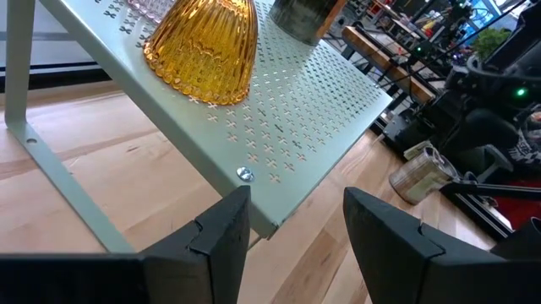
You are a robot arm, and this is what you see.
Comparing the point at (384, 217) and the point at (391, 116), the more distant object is the point at (391, 116).
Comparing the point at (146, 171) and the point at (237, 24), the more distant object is the point at (146, 171).
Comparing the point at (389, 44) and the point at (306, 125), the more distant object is the point at (389, 44).
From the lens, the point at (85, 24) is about 14.7 centimetres away.
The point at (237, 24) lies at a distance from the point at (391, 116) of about 71.4 centimetres.
